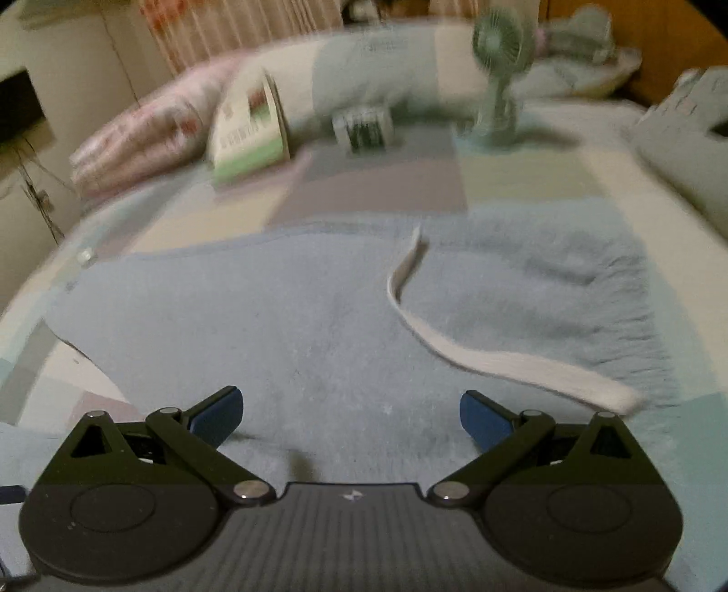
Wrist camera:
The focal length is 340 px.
> Between point 437,99 and point 129,220, what's closest to the camera?
Point 437,99, I think.
> Depth reading at point 625,412? Answer in cm.
12.6cm.
> Farther one, point 295,70 or point 354,426?
point 295,70
> distance from camera to point 503,176? Answer in cm.
Point 503,176 sits about 35.3cm away.
> Checking: how far is point 466,33 from my camera right now? Answer in cm.
Point 466,33 sits about 48.9cm away.
